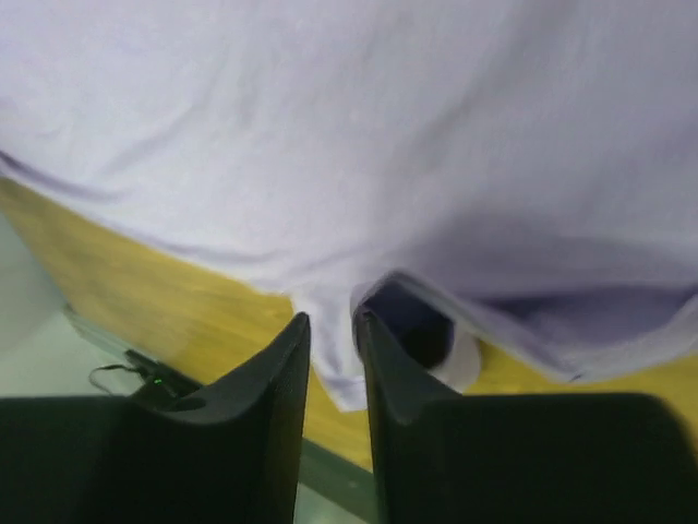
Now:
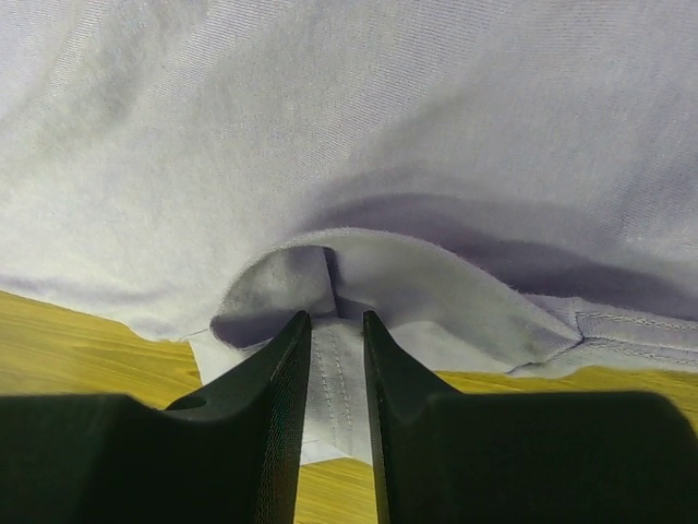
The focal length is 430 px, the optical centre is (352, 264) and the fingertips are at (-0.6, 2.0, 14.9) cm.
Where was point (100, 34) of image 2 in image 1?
[238, 67]
